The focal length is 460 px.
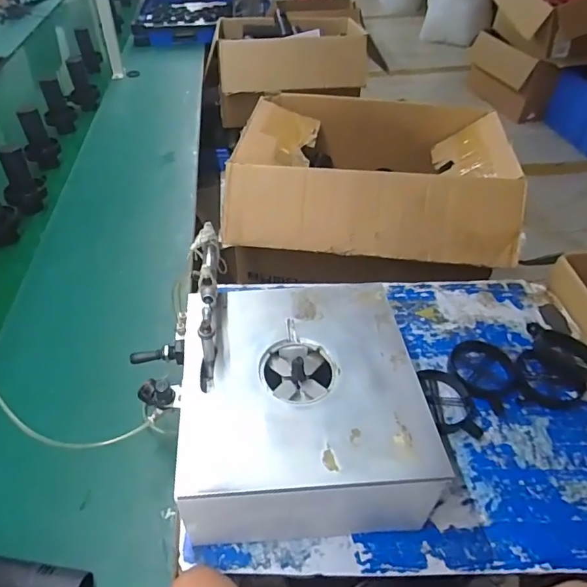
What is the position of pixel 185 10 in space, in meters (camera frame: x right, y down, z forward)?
(-0.553, -1.457, 2.252)

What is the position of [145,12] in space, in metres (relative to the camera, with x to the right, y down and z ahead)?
(-0.748, -1.429, 2.207)

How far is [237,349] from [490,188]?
0.664 metres

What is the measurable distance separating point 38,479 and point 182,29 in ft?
6.601

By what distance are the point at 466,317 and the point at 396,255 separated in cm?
19.1

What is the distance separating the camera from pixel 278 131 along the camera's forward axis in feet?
4.079

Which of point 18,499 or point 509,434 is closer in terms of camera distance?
point 18,499

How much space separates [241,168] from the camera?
3.281 ft

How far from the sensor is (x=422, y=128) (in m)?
1.276

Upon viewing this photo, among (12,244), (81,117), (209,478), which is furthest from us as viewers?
(81,117)

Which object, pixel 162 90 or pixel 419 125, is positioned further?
pixel 162 90

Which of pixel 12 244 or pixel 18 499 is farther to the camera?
pixel 12 244

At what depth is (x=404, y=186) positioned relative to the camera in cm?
96.9

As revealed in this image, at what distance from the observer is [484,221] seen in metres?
1.003

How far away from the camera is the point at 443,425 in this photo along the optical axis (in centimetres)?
75.0

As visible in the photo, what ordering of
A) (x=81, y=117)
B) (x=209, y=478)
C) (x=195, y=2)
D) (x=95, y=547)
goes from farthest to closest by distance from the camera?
(x=195, y=2) > (x=81, y=117) > (x=95, y=547) > (x=209, y=478)

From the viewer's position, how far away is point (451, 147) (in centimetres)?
131.6

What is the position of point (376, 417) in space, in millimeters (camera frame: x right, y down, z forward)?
(96, 146, 577)

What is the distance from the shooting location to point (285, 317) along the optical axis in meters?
0.681

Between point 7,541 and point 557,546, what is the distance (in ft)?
2.316

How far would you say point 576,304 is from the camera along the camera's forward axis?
91.5 cm

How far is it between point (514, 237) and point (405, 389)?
557mm

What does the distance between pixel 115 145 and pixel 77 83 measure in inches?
14.52
